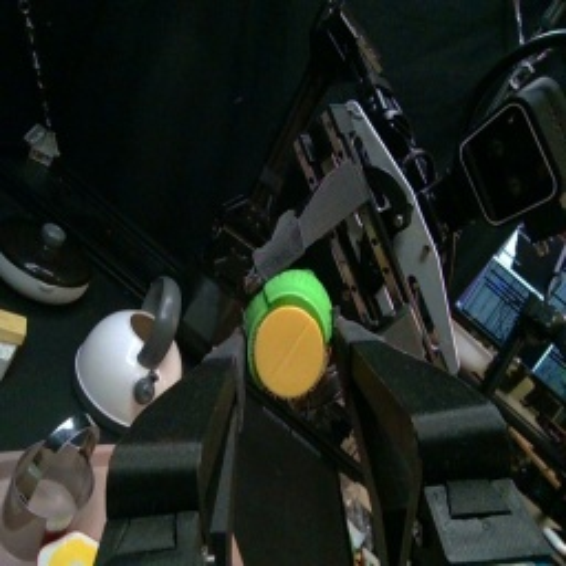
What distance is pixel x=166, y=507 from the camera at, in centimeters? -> Roughly 6.9 cm
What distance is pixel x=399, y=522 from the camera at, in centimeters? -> Roughly 10.1 cm
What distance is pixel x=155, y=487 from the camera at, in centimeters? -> Roughly 6.9 cm
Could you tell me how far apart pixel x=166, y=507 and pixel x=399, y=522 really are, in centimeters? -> Roughly 6.8 cm
